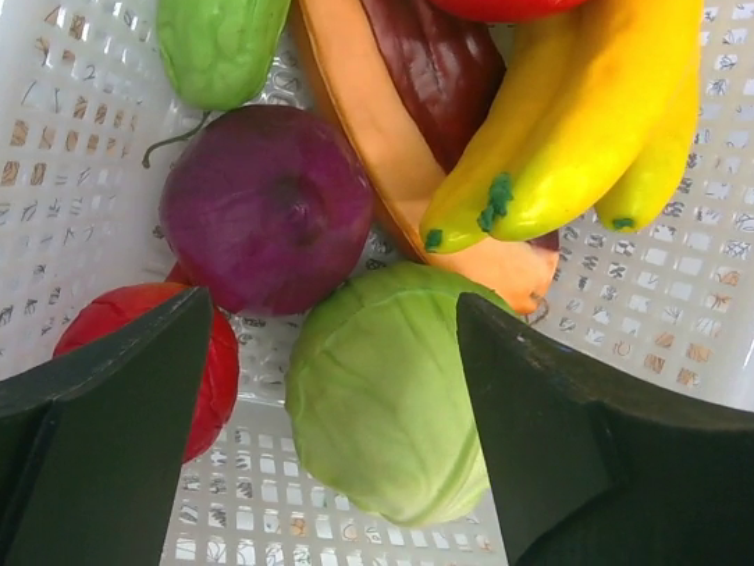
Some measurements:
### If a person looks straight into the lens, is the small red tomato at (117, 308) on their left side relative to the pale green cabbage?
No

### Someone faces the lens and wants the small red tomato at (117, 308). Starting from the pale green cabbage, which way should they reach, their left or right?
Right

